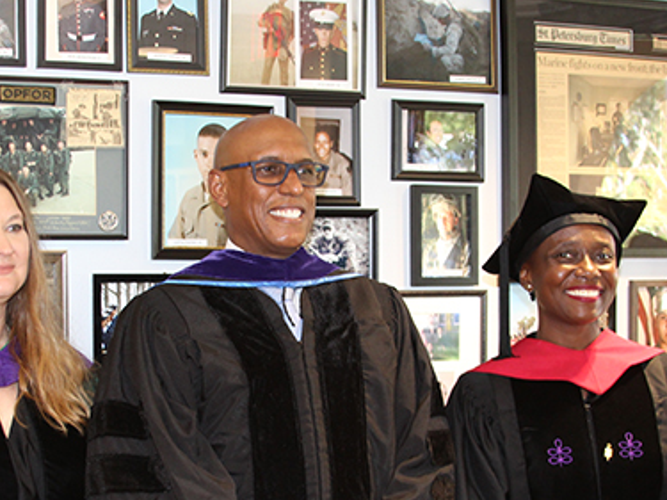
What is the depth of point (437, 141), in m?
2.955
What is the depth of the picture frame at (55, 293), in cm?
267.0
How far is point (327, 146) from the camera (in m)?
2.871
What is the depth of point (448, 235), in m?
2.963
